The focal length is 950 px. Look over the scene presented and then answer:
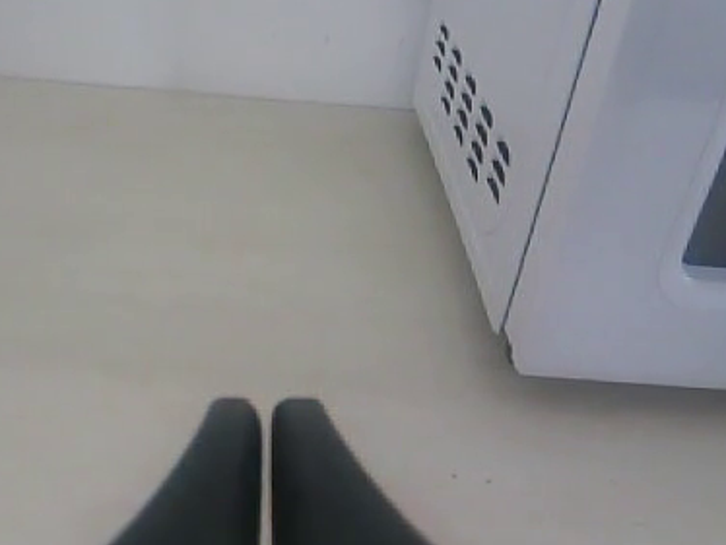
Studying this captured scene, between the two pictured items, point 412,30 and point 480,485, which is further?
point 412,30

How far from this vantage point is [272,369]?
0.432m

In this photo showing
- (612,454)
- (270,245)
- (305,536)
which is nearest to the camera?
(305,536)

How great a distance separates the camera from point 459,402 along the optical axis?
0.434 m

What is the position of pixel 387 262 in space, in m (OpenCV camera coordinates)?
(0.013, -0.005, 0.521)

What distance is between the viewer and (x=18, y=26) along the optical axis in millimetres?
615

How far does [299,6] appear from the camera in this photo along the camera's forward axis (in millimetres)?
630

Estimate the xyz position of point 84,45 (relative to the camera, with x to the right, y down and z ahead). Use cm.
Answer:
(-18.7, -15.3, 62.8)

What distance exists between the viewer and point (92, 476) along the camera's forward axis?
363 millimetres

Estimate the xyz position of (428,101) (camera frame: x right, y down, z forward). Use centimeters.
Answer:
(4.2, -11.0, 62.1)

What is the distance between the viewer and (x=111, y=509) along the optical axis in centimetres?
35.1

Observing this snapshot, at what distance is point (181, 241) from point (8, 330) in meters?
0.113

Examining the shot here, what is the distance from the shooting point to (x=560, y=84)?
0.387 meters

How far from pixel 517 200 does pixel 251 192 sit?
0.190 metres

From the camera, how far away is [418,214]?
22.41 inches

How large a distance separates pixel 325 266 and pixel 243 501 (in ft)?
1.384

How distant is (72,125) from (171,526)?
1.839 ft

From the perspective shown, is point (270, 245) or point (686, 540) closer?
point (686, 540)

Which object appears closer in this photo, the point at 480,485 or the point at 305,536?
the point at 305,536

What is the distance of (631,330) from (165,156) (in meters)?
0.305

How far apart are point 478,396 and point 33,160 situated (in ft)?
0.990

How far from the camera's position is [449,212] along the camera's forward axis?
1.894 feet

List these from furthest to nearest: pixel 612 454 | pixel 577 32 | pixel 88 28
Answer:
1. pixel 88 28
2. pixel 612 454
3. pixel 577 32
